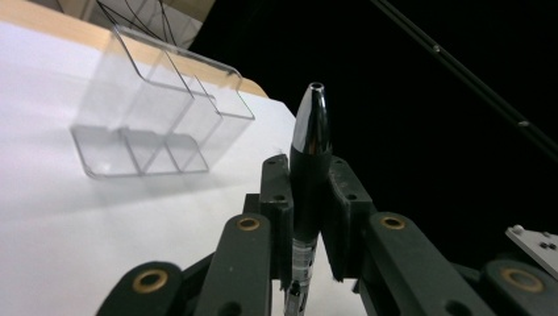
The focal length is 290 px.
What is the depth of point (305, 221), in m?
0.097
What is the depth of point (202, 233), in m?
0.259
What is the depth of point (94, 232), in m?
0.198
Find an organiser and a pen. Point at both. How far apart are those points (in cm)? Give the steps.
Organiser: pixel (165, 115), depth ≈ 21.3 cm
Pen: pixel (311, 146), depth ≈ 8.5 cm
Offset across the image ≈ 9.9 cm
Depth offset = 21.3 - 8.5 = 12.8 cm
Distance = √(offset across the image² + depth offset²) = √(9.9² + 12.8²) = 16.2 cm
